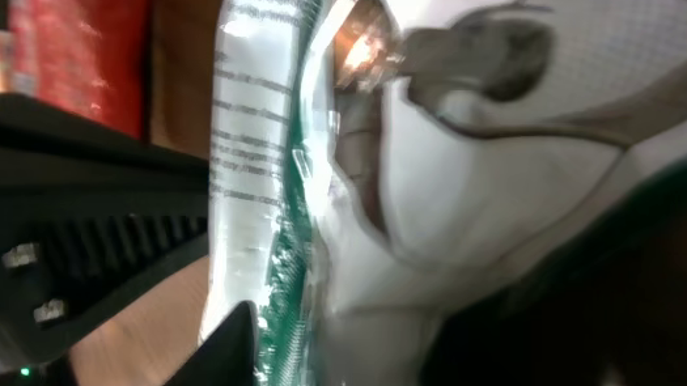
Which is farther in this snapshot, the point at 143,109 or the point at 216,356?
the point at 143,109

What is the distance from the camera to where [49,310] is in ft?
0.384

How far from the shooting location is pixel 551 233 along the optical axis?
2.98 inches

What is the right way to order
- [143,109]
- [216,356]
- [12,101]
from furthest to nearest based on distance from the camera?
1. [143,109]
2. [12,101]
3. [216,356]

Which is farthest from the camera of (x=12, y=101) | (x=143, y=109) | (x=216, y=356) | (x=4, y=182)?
(x=143, y=109)

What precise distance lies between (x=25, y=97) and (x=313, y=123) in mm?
94

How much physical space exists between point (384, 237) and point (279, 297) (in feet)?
0.126

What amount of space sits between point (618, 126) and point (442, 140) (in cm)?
2.8

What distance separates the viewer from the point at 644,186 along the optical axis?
71mm

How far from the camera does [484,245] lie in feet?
0.255

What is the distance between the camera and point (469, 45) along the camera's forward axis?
0.076 m

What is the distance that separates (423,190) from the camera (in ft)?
0.259

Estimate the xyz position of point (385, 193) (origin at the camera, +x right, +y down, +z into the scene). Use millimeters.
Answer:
(8, 0, 82)

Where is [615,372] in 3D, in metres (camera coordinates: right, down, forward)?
(0.051, 0.033, 0.081)

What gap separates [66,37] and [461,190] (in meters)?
0.191

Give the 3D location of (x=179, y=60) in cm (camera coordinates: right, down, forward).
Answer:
(-6.8, -5.5, 17.1)

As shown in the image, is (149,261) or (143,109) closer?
(149,261)

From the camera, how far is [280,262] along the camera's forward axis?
0.349 feet

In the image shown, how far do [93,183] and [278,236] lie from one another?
0.049 m

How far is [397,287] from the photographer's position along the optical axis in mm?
84

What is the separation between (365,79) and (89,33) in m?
0.150

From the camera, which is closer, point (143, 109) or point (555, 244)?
point (555, 244)

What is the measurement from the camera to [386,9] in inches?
3.24
